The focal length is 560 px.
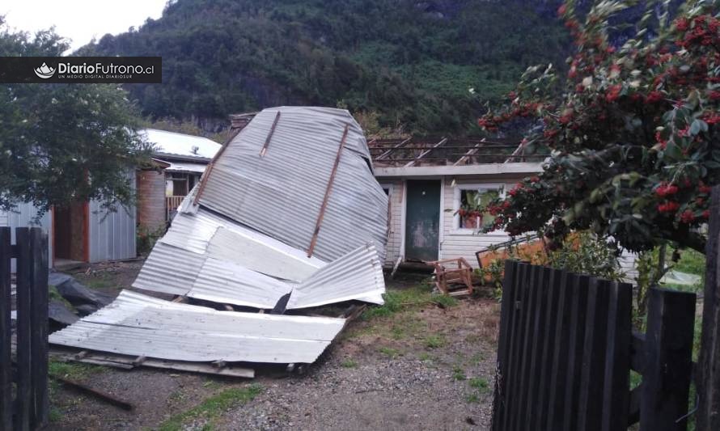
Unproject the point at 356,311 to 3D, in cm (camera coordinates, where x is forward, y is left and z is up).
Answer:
(814, 5, -140)

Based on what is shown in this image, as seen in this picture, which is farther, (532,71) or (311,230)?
(311,230)

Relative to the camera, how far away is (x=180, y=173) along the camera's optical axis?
1719 centimetres

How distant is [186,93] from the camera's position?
44719 millimetres

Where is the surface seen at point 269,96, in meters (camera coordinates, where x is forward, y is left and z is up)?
(47.47, 7.68, 10.12)

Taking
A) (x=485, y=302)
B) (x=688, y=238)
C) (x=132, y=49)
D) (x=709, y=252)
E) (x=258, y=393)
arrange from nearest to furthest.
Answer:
(x=709, y=252) → (x=688, y=238) → (x=258, y=393) → (x=485, y=302) → (x=132, y=49)

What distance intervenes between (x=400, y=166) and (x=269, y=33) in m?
45.2

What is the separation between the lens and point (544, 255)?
26.3 ft

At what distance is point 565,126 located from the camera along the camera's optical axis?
3.16 meters

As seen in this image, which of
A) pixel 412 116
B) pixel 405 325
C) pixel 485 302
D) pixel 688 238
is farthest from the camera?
pixel 412 116

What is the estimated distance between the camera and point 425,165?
1346 cm

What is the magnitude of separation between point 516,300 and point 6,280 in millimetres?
3323

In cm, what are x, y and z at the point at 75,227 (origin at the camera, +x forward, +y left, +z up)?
(1367, 697, -30)

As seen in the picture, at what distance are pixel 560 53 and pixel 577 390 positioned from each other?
2053 inches

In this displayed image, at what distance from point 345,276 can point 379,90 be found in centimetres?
3764

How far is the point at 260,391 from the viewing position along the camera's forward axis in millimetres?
5562

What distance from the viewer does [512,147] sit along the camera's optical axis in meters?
12.7

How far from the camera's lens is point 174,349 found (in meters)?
6.39

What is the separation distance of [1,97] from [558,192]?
8.33 metres

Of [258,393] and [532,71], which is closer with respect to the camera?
[532,71]

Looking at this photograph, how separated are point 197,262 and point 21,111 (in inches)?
138

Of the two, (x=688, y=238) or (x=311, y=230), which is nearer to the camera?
(x=688, y=238)

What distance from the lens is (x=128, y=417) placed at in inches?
197
